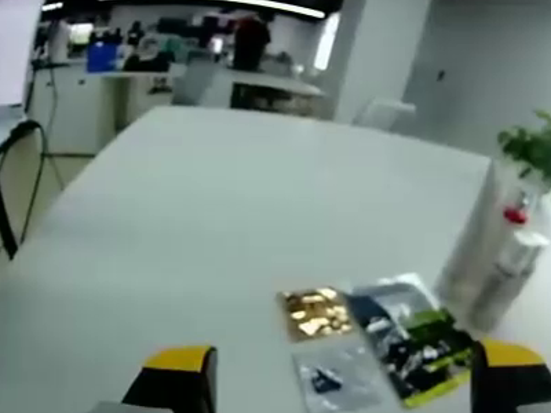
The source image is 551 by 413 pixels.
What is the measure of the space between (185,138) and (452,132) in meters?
3.057

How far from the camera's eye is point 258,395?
0.644ft

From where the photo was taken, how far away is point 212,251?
0.351m

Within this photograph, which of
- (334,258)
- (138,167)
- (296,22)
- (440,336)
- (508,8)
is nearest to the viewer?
(440,336)

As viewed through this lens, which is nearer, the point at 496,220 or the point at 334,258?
the point at 496,220

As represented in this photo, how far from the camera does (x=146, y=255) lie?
1.066 ft

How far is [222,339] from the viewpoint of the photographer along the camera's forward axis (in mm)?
243

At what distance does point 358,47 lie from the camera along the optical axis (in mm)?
2522

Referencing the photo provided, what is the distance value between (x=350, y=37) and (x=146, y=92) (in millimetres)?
2051

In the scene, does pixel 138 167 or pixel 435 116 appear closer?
pixel 138 167

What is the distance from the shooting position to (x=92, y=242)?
324 millimetres

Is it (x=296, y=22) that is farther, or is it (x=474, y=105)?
(x=296, y=22)

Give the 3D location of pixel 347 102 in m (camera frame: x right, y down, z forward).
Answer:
(0.701, -1.069, 2.800)

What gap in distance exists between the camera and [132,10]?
3.933 meters

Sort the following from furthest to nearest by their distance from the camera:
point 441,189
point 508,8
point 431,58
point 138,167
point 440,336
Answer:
point 431,58 > point 508,8 > point 441,189 > point 138,167 > point 440,336

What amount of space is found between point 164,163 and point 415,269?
496 millimetres

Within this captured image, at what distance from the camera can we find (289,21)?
14.744ft

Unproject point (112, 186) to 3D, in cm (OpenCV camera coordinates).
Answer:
(-28.8, -3.5, 45.4)

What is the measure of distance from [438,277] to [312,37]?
5.450 meters

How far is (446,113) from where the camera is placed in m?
2.818

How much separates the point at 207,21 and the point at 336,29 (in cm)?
259.9

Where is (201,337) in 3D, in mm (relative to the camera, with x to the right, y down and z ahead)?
(-71, 115, 240)

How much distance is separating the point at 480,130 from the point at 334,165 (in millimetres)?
2661
